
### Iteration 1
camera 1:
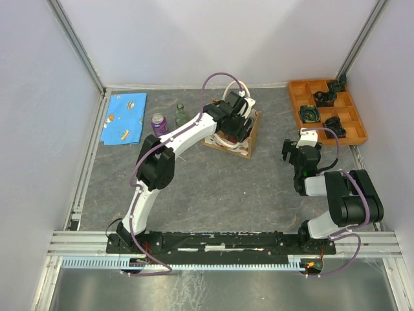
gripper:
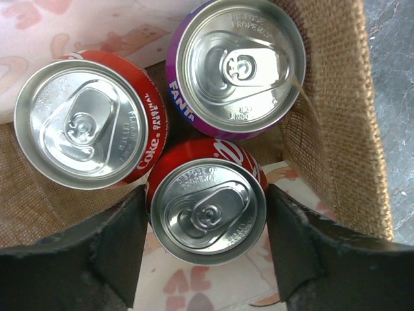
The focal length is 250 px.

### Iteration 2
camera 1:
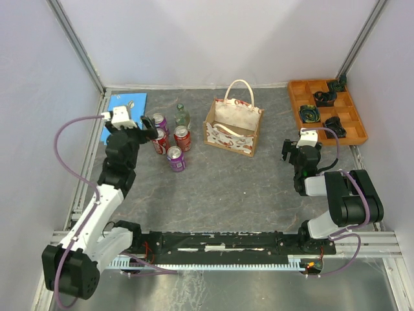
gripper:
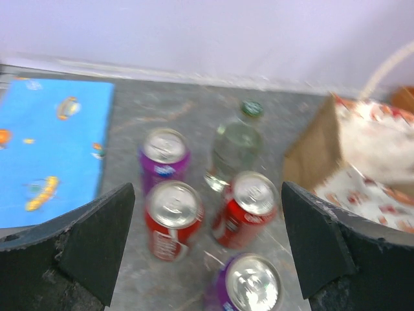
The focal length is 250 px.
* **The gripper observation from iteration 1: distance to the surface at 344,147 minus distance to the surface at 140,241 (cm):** -2
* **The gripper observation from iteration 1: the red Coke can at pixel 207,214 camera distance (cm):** 12
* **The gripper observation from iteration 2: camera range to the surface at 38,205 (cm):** 34
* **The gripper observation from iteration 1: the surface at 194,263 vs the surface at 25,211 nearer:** surface at 194,263
